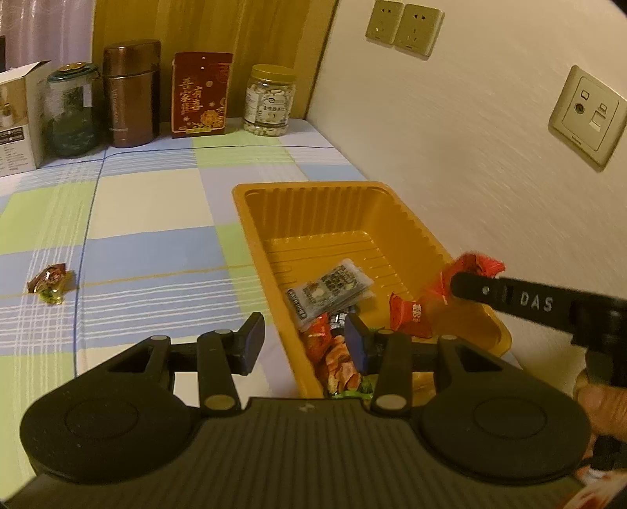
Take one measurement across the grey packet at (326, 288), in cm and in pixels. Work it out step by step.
True size ≈ 3.7 cm
Edge pixels: (320, 276), (338, 310)
Size in the image = sqrt((338 - 320)^2 + (310 - 276)^2) = 38 px
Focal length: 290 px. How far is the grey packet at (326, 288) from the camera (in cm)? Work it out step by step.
Distance = focal length * true size / size in the image = 290 * 3.7 / 38 = 28.2 cm
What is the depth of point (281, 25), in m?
0.491
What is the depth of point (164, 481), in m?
0.034
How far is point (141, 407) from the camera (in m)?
0.052
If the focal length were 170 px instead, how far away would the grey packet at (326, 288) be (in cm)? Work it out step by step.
Distance = focal length * true size / size in the image = 170 * 3.7 / 38 = 16.6 cm
